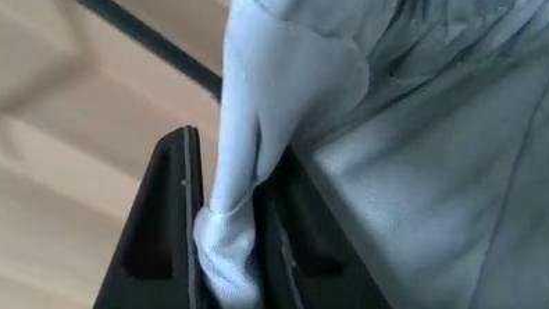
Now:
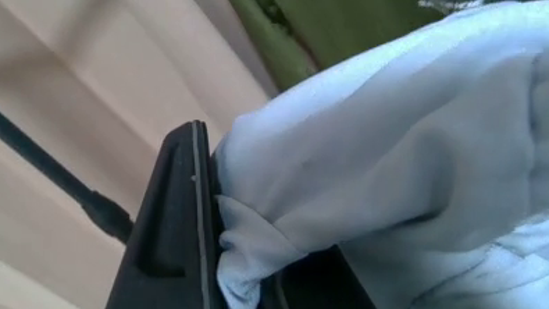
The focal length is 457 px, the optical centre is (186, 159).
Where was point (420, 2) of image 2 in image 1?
out of view
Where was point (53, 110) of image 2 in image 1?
[159, 13]
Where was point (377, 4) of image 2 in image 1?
out of view
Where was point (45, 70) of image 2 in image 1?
out of view
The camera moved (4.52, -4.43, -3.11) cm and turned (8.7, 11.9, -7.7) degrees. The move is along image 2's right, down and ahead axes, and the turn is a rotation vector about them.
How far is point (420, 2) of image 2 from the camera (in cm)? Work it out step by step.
Same point in image 1: out of view, so can't triangulate
Depth ≈ 52.2 cm
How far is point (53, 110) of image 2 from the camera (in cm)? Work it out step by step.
Same point in image 1: (159, 13)
Lens distortion: small
Without the rotation = (159, 13) rotated by (-8.7, -11.9, 7.7) degrees = (80, 75)
Shift in y = 75 − 110 = -35 px
Pixels from centre = 75 − 159 = -84 px
Depth = (focal length × move down − pixels from centre × move ahead) / shift = (457 × (-4.43) − (-84) × (-3.11)) / (-35) = (-2024.51 − 261.24) / (-35) = -2285.75 / (-35) = 65.3 cm
